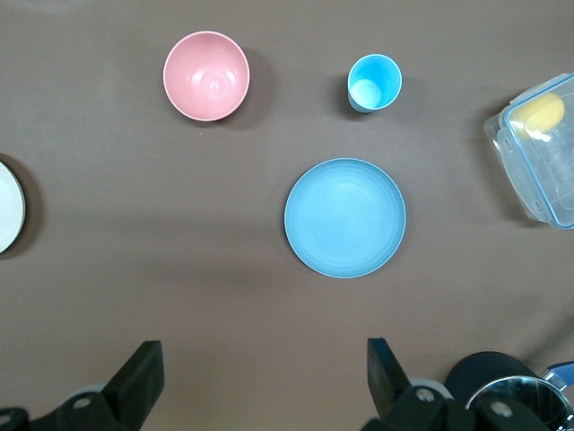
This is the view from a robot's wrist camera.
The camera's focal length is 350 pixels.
Looking through the camera, the light blue plate at (346, 218) is about 59.2cm away.
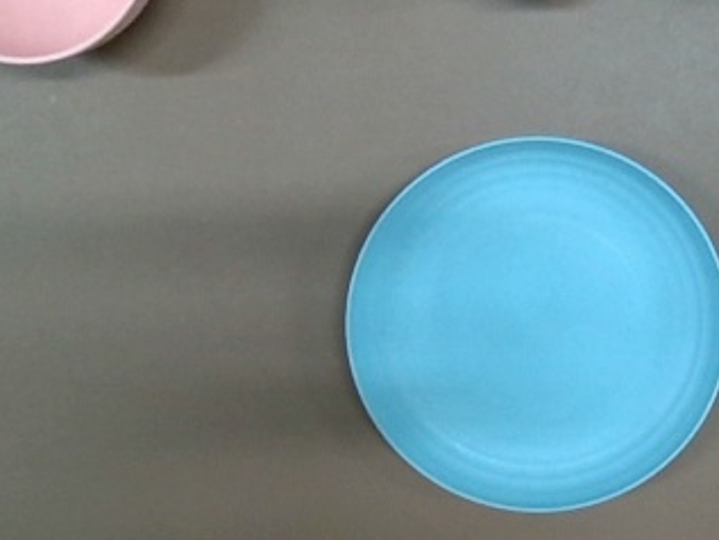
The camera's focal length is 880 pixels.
Looking through the camera, the spot at pixel (413, 405) is about 48.0cm away.
